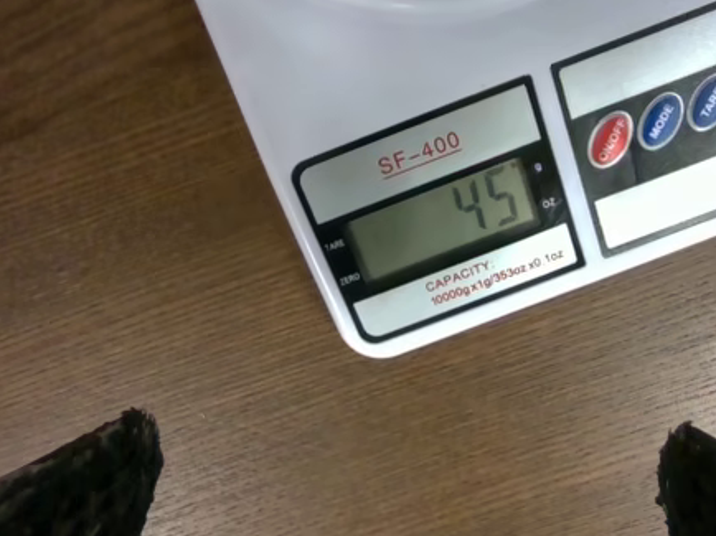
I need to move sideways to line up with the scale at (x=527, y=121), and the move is 30mm to the right.
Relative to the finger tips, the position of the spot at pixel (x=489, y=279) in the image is higher.
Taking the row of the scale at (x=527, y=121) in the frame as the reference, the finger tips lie below it.
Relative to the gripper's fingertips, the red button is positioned 54mm to the right, 40mm up and 78mm forward.
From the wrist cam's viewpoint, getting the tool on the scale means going up.
